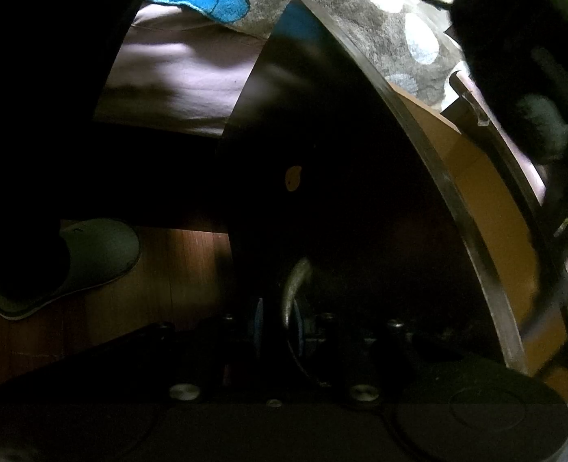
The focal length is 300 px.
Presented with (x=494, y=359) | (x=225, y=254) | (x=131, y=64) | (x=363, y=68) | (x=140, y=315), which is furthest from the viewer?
(x=225, y=254)

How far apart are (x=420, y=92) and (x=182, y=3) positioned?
1.143ft

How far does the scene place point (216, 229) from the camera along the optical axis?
1.662ft

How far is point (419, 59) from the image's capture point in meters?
0.340

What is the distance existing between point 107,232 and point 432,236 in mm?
417

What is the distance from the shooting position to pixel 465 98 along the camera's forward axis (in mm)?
290

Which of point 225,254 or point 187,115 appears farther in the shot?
point 225,254

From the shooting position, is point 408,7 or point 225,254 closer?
point 408,7

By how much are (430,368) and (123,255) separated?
1.390 ft

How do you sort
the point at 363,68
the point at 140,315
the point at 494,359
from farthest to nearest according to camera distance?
the point at 140,315 > the point at 363,68 > the point at 494,359

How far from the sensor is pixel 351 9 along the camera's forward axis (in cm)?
27.0

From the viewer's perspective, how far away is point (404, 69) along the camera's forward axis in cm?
34.9

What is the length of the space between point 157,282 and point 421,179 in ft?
1.365

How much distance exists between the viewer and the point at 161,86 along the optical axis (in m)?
0.278

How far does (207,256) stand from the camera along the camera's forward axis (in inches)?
19.21

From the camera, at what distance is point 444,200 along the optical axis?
9.4 cm

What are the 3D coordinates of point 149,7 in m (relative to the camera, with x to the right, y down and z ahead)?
(-0.133, -0.224, 0.218)

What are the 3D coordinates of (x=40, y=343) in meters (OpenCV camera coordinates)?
(-0.328, 0.151, 0.286)

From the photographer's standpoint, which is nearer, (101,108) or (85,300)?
(101,108)

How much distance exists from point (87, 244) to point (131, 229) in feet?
0.281

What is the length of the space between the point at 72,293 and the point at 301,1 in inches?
17.02

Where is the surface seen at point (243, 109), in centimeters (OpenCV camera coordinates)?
(-3.6, -10.9, 25.2)

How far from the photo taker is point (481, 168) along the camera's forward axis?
1.114 feet
